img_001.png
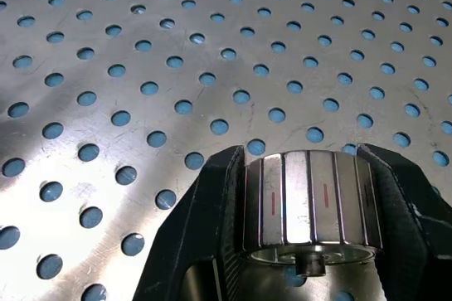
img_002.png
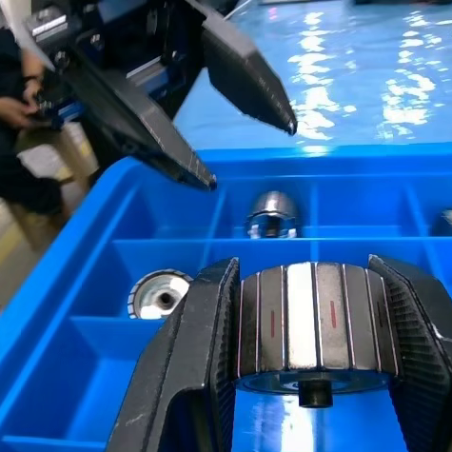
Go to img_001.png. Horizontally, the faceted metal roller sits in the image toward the right.
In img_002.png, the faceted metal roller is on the right.
